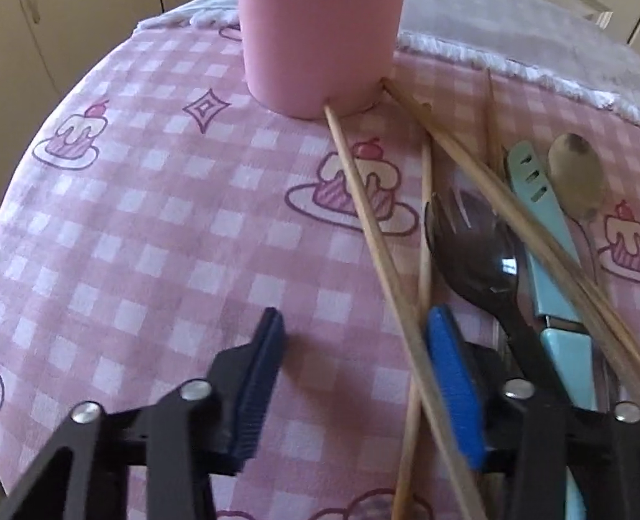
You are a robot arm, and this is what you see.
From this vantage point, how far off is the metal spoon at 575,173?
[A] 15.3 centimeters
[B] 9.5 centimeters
[A] 15.3 centimeters
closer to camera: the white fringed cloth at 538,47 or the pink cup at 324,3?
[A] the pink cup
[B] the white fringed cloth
[A] the pink cup
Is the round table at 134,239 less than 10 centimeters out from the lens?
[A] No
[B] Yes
[A] No
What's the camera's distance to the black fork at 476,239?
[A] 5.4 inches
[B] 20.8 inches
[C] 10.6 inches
[A] 5.4 inches
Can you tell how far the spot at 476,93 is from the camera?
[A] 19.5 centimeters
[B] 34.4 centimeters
[A] 19.5 centimeters
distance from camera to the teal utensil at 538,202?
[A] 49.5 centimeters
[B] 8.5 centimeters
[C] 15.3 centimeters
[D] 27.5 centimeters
[C] 15.3 centimeters
